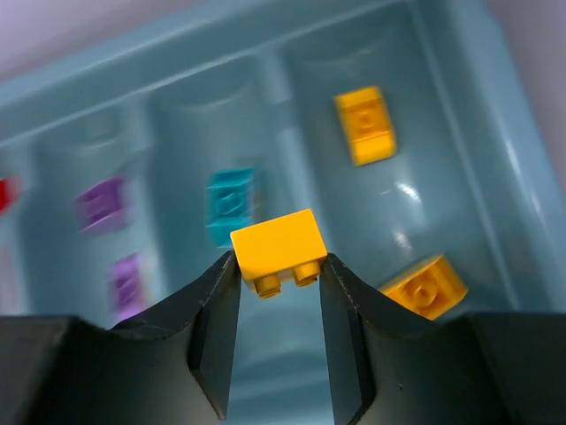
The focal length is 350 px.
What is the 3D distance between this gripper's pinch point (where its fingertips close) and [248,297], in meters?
0.168

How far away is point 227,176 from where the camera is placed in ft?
0.939

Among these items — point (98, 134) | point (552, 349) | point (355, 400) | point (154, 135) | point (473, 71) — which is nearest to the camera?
point (552, 349)

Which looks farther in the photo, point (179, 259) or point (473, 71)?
point (179, 259)

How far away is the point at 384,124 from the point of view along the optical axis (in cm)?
27.4

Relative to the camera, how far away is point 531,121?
0.639 ft

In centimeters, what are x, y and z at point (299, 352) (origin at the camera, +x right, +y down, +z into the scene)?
(1.6, 11.5, 28.2)

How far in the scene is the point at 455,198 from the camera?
10.15 inches

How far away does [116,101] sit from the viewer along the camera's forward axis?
0.295 metres

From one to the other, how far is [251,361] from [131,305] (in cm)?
11.6

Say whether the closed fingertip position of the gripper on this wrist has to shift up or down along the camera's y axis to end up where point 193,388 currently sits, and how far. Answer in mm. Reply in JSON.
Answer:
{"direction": "down", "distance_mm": 17}

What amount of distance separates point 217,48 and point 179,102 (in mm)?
63

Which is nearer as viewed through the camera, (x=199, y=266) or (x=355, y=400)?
(x=355, y=400)

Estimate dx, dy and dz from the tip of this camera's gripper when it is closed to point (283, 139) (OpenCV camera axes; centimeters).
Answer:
(0.2, -7.1, 9.4)

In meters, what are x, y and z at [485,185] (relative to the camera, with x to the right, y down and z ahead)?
(0.136, -0.017, 0.229)

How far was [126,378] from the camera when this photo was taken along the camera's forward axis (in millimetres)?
51

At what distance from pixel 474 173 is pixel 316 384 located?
7.05 inches

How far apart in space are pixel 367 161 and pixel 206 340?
0.231 m

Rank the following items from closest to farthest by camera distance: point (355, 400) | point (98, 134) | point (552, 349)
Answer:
point (552, 349) < point (355, 400) < point (98, 134)

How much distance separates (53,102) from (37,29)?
5.4 centimetres

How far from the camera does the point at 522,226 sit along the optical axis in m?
0.201

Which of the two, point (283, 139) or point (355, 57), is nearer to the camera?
point (283, 139)

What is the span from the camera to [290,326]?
0.958ft

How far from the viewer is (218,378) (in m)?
0.100

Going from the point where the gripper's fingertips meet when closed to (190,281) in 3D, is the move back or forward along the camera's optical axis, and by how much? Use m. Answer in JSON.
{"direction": "forward", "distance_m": 0.128}

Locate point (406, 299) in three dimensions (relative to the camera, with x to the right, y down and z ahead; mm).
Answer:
(89, 62, 245)

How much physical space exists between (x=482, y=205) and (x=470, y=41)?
0.348 ft
